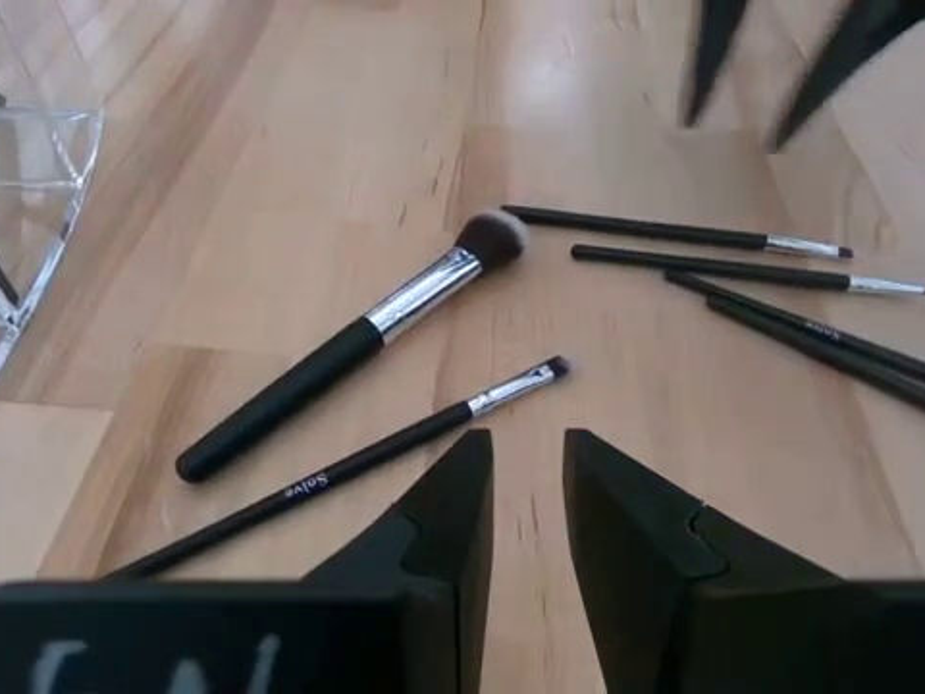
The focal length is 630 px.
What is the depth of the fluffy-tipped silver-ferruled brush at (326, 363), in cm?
20.0
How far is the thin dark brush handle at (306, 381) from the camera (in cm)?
17.5
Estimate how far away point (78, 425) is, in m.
0.176
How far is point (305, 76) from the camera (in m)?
0.295
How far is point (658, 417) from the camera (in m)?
0.192
